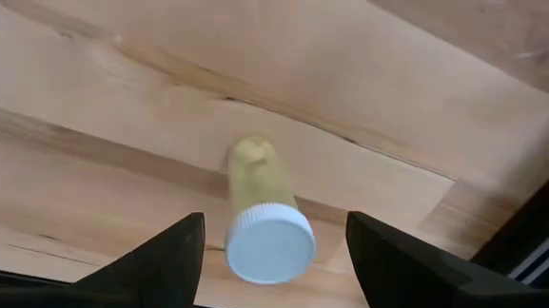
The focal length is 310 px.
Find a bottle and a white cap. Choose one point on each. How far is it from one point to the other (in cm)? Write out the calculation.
Bottle: pixel (259, 190), depth ≈ 10.0 cm
White cap: pixel (271, 244), depth ≈ 8.7 cm
Gap across the image ≈ 1.5 cm
Depth gap = 10.0 - 8.7 = 1.3 cm
Total distance = √(gap across the image² + depth gap²) = √(1.5² + 1.3²) = 2.0 cm
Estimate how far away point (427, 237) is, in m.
0.18
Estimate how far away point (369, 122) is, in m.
0.14
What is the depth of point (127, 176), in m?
0.14
